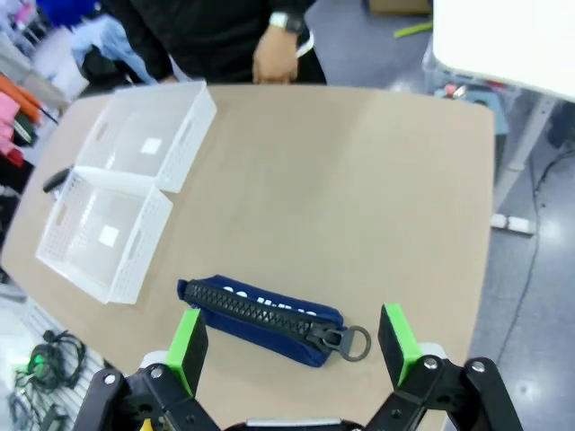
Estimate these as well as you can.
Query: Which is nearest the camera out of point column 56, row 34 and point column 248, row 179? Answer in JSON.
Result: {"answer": "point column 248, row 179"}
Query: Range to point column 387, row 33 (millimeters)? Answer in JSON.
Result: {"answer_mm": 1804}
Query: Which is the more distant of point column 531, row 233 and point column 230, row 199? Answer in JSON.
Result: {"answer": "point column 531, row 233"}
